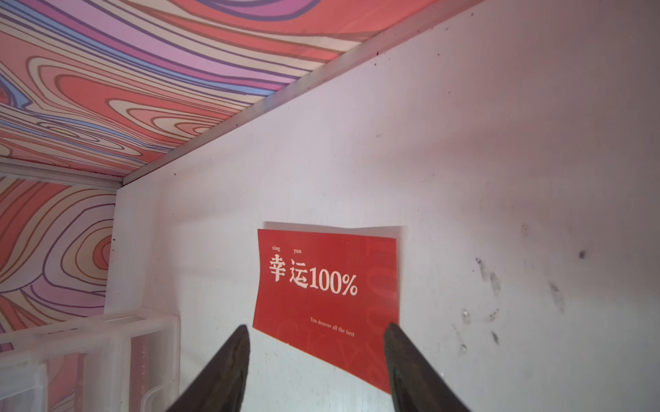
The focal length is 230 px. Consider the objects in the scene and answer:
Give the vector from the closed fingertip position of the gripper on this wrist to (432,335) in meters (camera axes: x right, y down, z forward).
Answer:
(0.070, 0.024, 0.047)

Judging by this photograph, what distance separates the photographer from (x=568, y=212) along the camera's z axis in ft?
0.370

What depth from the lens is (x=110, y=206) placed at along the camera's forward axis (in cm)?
68.0

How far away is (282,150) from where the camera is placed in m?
0.246

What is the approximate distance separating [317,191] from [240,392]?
0.517 ft

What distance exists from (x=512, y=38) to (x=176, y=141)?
0.487 meters

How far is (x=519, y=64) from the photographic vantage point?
0.131 m

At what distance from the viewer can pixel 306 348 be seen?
19.7 cm

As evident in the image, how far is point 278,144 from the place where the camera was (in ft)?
0.825

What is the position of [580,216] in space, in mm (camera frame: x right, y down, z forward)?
(125, 5, 110)

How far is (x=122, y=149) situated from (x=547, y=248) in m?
0.648

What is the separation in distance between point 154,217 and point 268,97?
0.325 m

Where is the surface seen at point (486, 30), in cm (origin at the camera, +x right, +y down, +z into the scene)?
(10.5, -10.1, 14.3)

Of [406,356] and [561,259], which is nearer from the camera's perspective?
[406,356]

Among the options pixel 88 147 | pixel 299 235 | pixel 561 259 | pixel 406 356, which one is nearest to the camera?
pixel 406 356

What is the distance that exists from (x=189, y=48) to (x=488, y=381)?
345 millimetres

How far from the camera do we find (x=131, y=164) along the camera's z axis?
1.881 ft

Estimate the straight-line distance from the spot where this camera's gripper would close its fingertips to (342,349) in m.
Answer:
0.099

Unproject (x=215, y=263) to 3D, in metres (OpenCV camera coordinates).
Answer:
(-0.134, 0.070, 0.300)

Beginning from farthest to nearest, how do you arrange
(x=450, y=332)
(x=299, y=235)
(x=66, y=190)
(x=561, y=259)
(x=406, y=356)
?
(x=66, y=190), (x=299, y=235), (x=450, y=332), (x=561, y=259), (x=406, y=356)

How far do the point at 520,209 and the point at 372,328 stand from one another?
114 mm

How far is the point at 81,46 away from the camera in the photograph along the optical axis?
0.781ft

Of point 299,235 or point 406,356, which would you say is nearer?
point 406,356

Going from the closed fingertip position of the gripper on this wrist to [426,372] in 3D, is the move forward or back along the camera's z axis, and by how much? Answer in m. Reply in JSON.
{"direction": "back", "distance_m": 0.027}

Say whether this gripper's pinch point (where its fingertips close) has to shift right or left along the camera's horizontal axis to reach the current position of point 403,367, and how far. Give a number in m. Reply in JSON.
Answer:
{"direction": "right", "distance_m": 0.028}

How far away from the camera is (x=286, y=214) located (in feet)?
0.759

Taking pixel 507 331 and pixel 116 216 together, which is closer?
pixel 507 331
